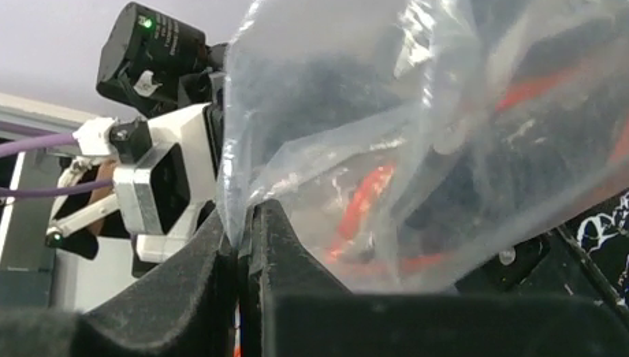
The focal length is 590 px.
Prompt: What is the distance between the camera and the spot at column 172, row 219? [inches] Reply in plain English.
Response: The spot at column 172, row 219 appears at a camera distance of 12.9 in.

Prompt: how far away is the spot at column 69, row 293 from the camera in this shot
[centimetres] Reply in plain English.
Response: The camera is separated from the spot at column 69, row 293 by 247.3 cm.

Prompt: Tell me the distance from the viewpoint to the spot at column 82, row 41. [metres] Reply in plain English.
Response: The spot at column 82, row 41 appears at a camera distance of 0.739 m.

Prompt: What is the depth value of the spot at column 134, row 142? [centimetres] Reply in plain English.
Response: Seen from the camera, the spot at column 134, row 142 lies at a depth of 31.0 cm.

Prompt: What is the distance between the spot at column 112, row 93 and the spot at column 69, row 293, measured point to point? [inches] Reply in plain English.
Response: The real-world distance between the spot at column 112, row 93 and the spot at column 69, row 293 is approximately 92.0 in.

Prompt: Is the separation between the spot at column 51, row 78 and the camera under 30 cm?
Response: No.

